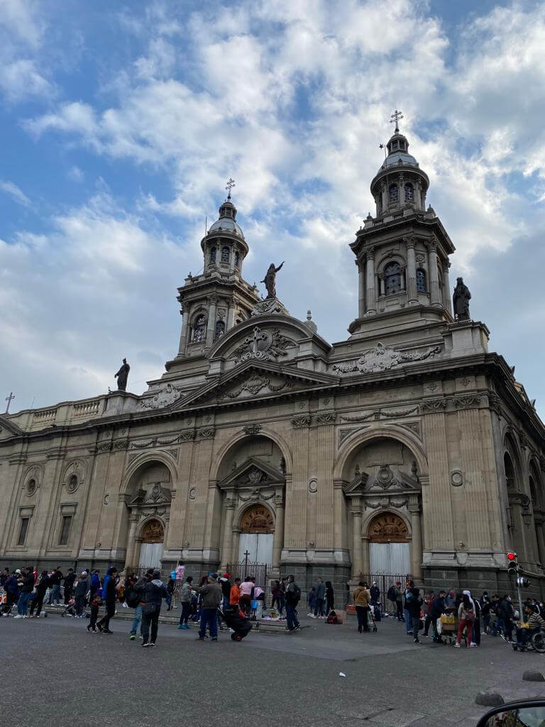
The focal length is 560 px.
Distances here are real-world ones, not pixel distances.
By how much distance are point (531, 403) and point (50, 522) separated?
34.6 meters

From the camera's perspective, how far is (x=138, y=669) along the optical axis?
31.6ft

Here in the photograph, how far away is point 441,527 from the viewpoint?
25.6 meters

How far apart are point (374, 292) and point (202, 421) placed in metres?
14.8

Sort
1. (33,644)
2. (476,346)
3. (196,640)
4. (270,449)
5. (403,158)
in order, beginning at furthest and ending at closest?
1. (403,158)
2. (270,449)
3. (476,346)
4. (196,640)
5. (33,644)

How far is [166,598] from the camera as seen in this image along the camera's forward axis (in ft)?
47.2

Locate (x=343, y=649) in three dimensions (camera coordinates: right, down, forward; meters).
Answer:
(1.85, 7.43, 14.43)

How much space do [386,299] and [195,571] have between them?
2134cm

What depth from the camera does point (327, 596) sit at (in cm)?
2425

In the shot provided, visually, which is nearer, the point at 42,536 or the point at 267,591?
the point at 267,591

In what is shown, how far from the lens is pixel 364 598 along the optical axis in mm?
19109

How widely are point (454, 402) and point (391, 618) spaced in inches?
415

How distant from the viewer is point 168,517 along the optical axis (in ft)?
116

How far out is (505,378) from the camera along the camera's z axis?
28.2 meters

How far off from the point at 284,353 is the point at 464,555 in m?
15.6

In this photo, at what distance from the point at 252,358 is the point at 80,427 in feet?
49.0

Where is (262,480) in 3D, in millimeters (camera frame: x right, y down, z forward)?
(-604, 6900, 32688)

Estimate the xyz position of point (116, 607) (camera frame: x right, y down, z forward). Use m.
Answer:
(-7.02, 10.99, 25.08)

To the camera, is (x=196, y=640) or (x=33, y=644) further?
(x=196, y=640)

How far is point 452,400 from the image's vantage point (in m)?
27.6

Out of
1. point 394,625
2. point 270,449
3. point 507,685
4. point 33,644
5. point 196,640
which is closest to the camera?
point 507,685

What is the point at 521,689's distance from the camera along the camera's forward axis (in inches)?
381
